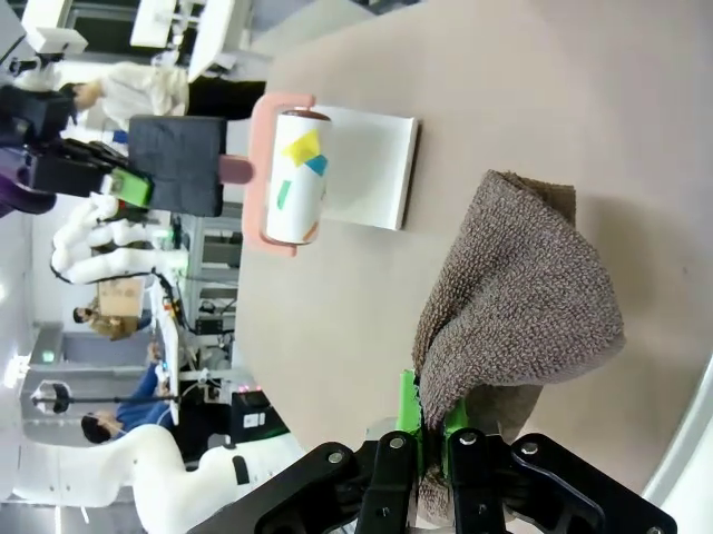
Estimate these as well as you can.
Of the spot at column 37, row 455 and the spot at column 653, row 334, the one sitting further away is the spot at column 37, row 455.
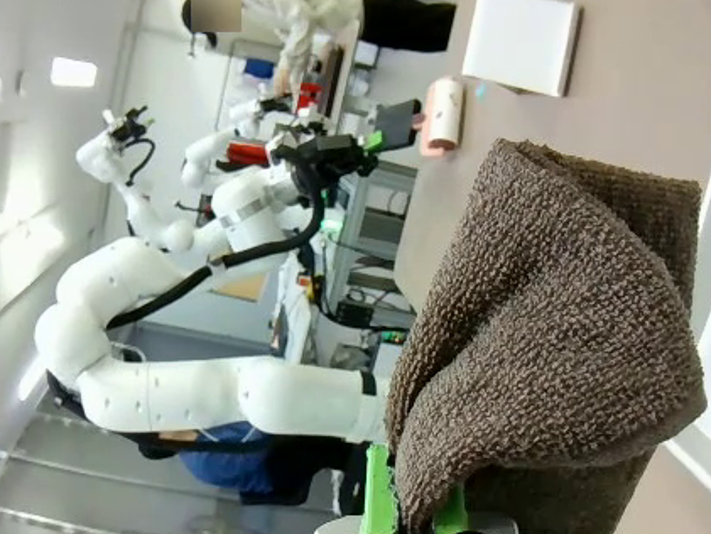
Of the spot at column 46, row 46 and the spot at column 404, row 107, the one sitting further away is the spot at column 46, row 46.
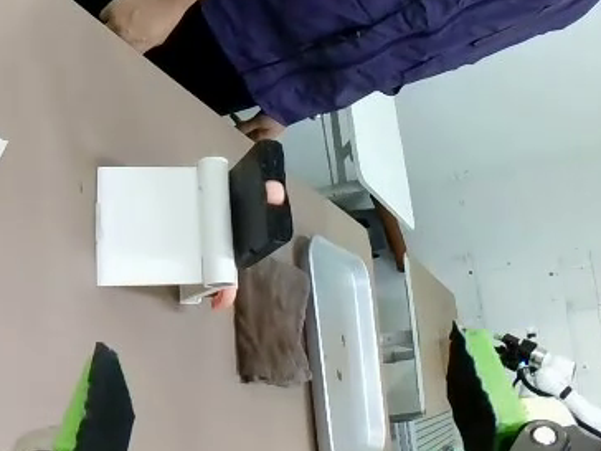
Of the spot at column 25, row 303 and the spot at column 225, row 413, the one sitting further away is the spot at column 225, row 413.
